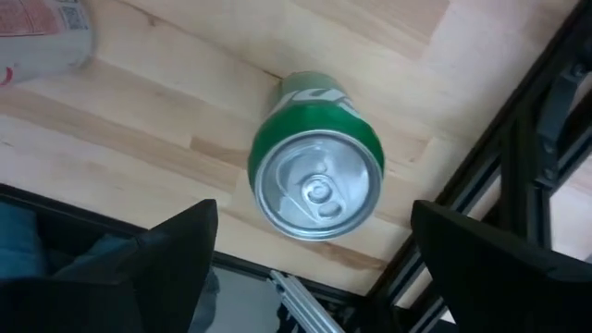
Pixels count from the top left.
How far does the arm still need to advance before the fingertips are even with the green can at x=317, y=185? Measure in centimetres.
2.0 cm along the approach axis.
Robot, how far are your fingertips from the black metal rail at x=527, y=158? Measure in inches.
Roughly 6.8 in.
